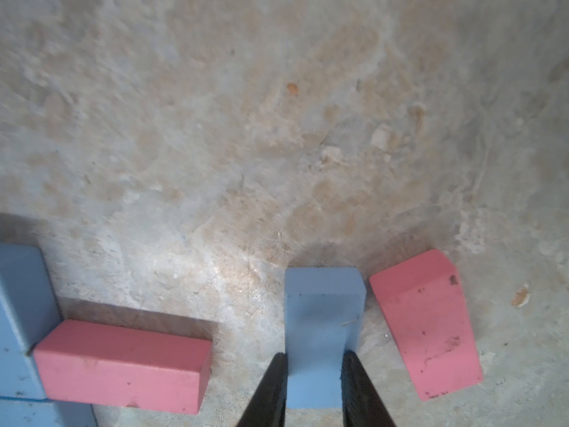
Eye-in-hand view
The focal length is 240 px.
<question>Side offset from my fingertips to the light blue block at (x=37, y=412)?</question>
<answer>Left by 119 mm.</answer>
<question>Estimate depth: the light blue block at (x=37, y=412).</question>
<answer>102 mm.</answer>
<question>how far up or down should you move the gripper, in its own frame, to line up on the light blue block at (x=37, y=412)?</question>
<answer>Down by 25 mm.</answer>
